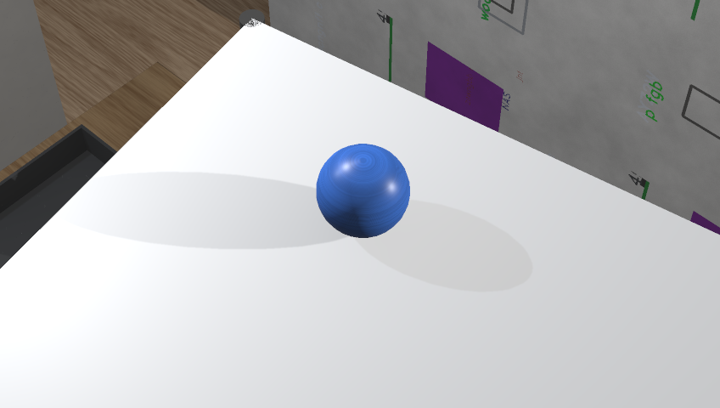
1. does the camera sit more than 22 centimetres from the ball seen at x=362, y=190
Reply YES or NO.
YES
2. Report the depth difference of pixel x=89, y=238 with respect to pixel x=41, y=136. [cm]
-114.7
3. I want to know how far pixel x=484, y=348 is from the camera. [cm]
51.3
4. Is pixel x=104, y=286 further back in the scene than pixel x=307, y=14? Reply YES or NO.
NO
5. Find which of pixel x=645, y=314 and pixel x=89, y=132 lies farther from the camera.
pixel x=89, y=132
